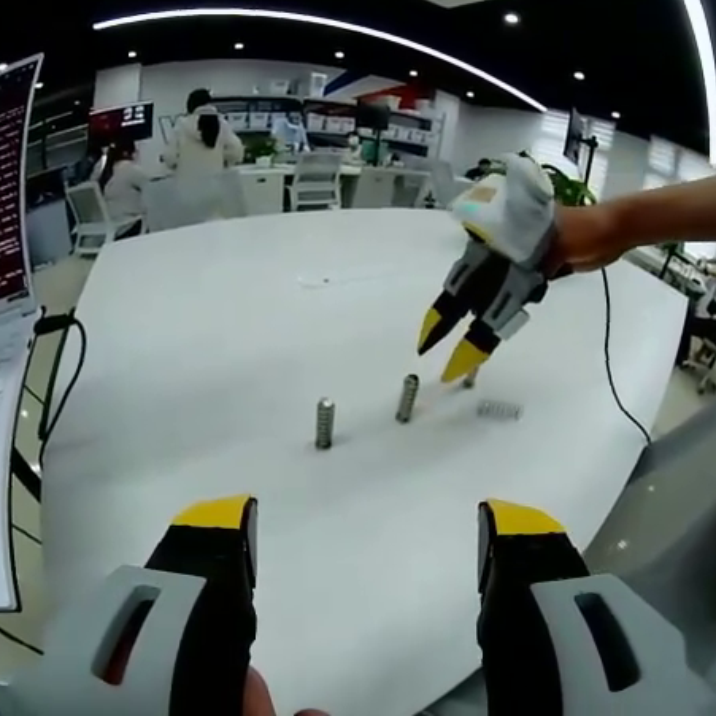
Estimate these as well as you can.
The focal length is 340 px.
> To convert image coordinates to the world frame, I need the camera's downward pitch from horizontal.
Approximately 36 degrees.
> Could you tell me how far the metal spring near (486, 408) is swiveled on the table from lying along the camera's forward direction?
Approximately 85 degrees.
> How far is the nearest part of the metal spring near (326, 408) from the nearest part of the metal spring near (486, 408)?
Approximately 0.18 m.
